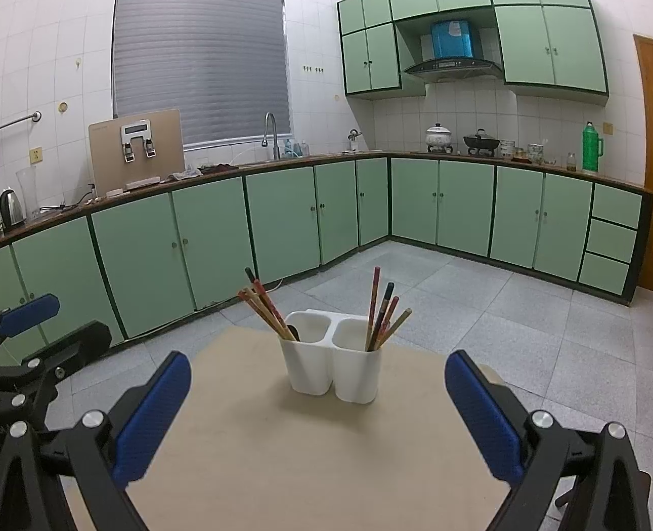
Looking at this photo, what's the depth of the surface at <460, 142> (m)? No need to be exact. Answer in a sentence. The estimated depth of the surface at <460, 142> from the camera is 2.4 m.
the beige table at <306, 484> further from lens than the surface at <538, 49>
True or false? False.
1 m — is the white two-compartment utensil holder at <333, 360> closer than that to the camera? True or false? True.
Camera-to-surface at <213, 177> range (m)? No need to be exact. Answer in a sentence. The picture puts the surface at <213, 177> at a depth of 1.5 m.
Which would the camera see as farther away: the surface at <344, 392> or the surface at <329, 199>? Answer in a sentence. Looking at the surface at <344, 392> and the surface at <329, 199>, the one further back is the surface at <329, 199>.
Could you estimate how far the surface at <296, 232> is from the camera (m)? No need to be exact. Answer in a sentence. The surface at <296, 232> has a depth from the camera of 2.0 m.
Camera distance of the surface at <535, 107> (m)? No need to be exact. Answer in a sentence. The z-distance from the camera to the surface at <535, 107> is 1.8 m.
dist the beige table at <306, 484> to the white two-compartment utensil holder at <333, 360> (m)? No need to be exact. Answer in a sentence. The straight-line distance between the beige table at <306, 484> and the white two-compartment utensil holder at <333, 360> is 0.2 m.
